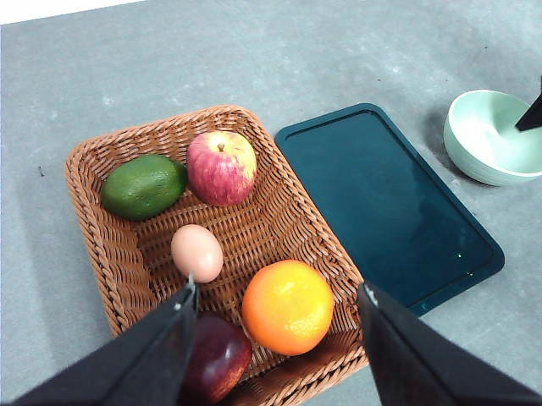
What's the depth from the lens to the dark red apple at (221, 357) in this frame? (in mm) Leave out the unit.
281
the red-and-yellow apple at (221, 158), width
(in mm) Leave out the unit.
66
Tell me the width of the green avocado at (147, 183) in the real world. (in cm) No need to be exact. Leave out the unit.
6
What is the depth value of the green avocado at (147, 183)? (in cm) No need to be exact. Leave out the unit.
36
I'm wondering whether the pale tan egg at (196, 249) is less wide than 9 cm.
yes
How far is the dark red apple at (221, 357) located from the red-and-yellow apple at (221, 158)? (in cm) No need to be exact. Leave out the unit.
18
